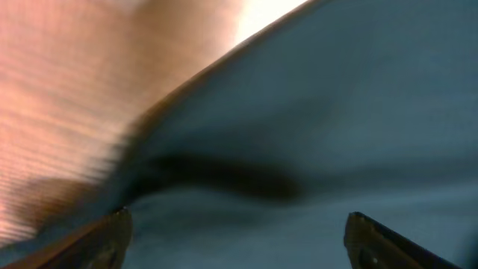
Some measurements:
To land the fingertips on the dark fabric at (340, 103), translate the gripper 5.3 cm to the right, 3.2 cm up and 4.8 cm forward.
